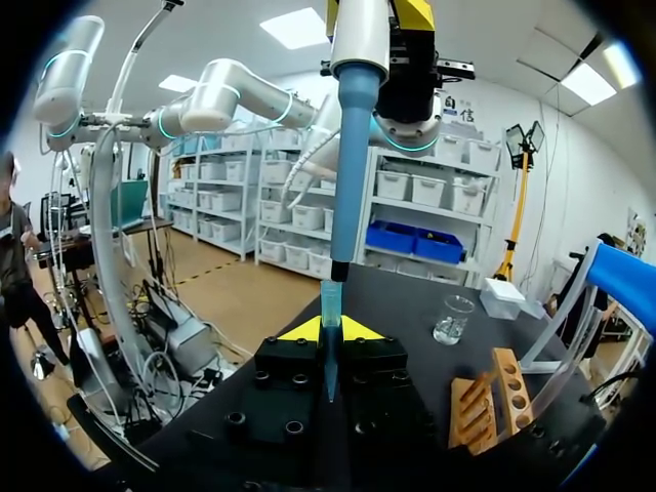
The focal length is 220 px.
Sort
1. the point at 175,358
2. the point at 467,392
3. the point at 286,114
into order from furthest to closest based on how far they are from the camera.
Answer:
the point at 175,358, the point at 286,114, the point at 467,392

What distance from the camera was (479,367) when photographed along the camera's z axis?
266mm

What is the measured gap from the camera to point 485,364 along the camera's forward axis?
27.0cm

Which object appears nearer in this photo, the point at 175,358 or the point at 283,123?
the point at 283,123

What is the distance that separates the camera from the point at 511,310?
40.0 cm

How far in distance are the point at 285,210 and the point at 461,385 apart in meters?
2.204

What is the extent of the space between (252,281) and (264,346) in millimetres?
2160

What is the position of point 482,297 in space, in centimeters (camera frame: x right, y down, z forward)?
(44.3, 17.2, 51.2)

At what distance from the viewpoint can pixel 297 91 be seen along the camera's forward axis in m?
2.421

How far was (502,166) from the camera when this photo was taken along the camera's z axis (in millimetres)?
1353

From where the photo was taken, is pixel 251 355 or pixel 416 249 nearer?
pixel 251 355

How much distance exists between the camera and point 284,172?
205.8 centimetres

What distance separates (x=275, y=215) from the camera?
221.8cm

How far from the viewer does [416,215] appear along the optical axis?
2.215m

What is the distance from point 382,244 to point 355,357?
1.778 m

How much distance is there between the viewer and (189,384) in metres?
0.667

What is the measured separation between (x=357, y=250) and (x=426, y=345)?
1.588m

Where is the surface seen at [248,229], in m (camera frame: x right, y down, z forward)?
(-1.083, -0.135, 2.651)

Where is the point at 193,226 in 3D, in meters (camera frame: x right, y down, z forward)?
(-2.172, -0.211, 2.874)

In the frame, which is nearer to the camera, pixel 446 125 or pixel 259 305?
pixel 259 305

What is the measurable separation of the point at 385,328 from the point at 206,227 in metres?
3.129

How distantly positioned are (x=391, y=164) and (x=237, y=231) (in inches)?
87.52

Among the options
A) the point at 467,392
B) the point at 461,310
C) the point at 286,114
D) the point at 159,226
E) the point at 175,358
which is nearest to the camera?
the point at 467,392
